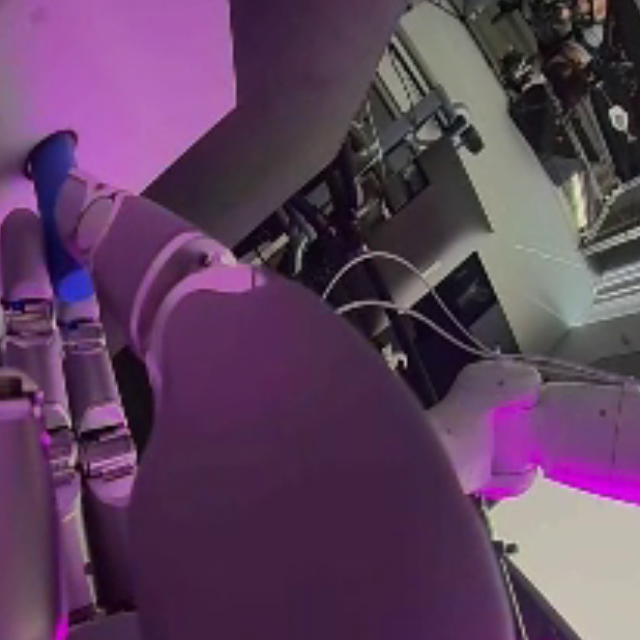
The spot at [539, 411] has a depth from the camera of 43 centimeters.
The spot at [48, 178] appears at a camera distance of 11 centimeters.
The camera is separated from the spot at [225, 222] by 46 centimeters.
